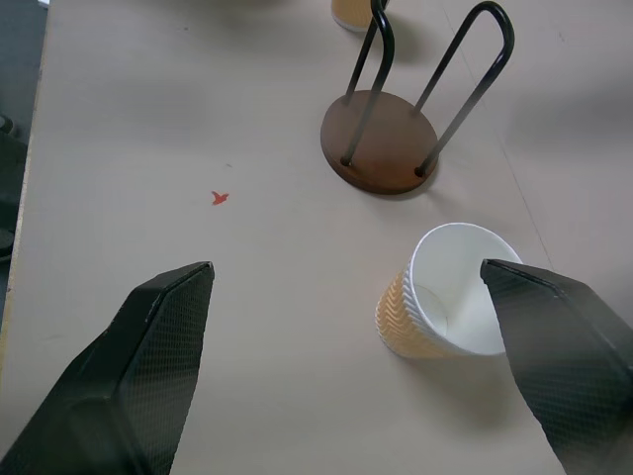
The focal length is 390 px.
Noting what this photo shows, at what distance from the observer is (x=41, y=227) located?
25.9 cm

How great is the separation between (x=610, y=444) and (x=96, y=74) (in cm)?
37.6

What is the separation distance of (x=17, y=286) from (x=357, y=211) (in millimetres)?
238

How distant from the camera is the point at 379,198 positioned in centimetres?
32.1

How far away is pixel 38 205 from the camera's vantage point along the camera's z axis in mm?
264

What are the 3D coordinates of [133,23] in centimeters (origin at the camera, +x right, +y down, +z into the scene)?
(-15.9, -19.0, 34.3)

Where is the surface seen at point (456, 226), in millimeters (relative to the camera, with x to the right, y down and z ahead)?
(85, -6, 227)

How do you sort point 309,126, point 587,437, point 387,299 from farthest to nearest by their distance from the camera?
point 309,126 > point 387,299 > point 587,437

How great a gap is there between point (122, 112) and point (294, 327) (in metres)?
0.215

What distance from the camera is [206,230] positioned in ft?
0.923

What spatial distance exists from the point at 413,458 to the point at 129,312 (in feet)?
0.782

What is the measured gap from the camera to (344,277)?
0.944 ft

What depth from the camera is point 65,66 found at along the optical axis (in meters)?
0.311

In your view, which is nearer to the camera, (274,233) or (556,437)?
(556,437)

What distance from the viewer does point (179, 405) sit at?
77mm

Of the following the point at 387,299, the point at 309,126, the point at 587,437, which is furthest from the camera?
the point at 309,126

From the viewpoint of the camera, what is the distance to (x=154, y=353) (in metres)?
0.068

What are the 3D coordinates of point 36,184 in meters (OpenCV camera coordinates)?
(-0.192, -0.037, 0.270)

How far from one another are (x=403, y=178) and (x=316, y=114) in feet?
0.310

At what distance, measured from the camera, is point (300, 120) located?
33.6 centimetres

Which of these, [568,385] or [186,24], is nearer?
[568,385]

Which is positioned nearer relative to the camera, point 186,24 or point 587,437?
point 587,437

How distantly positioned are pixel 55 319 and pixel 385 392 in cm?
21.5
